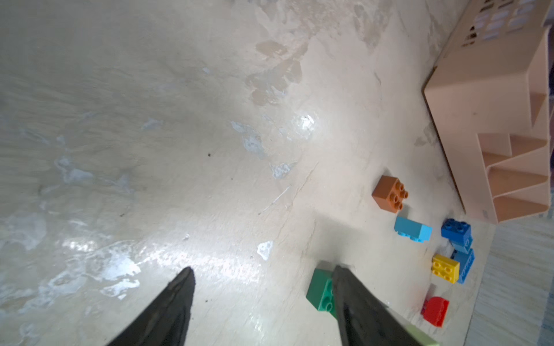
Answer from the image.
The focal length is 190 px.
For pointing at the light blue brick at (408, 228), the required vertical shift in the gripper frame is down.
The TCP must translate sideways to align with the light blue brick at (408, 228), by 0.191 m right.
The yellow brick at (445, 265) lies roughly 0.408 m from the fingertips.
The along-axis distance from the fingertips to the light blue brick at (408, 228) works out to 0.136 m.
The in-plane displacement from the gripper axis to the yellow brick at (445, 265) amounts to 0.310 m right and 0.208 m down.
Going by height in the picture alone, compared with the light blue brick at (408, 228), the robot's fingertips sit lower.
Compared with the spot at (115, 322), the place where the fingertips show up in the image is higher.
